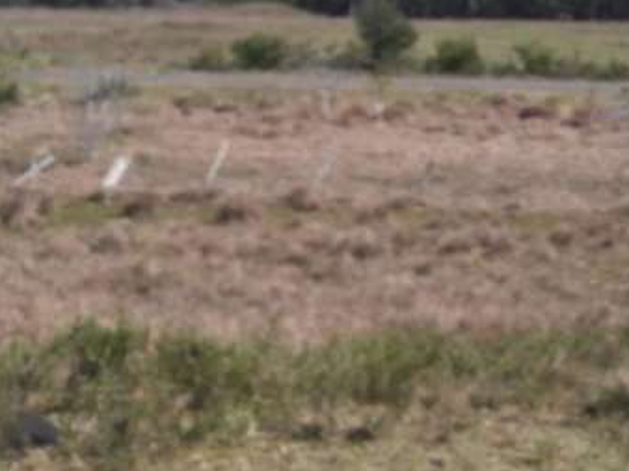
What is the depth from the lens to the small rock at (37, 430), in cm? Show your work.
Edges: (9, 433), (59, 432)
Real size across the view ≈ 22.2 cm
Size in pixels = √((59 - 9)² + (433 - 432)²) = 50 px
Focal length ≈ 1490 px
Depth = focal length × real size / size in pixels = 1490 × 22.2 / 50 = 661.6 cm
